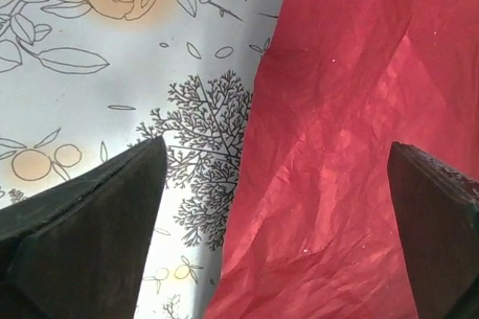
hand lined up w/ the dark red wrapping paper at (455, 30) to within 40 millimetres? No
